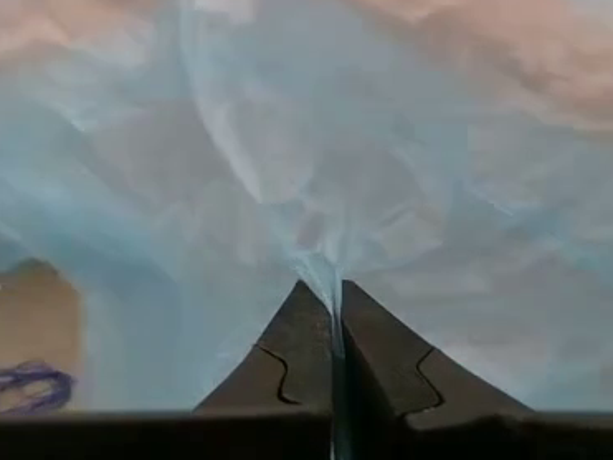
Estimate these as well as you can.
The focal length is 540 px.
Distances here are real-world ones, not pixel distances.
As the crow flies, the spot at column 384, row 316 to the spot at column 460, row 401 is 1 inch.
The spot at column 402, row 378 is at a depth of 3 inches.
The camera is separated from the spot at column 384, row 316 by 3 inches.
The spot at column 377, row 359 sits 3 inches from the camera.
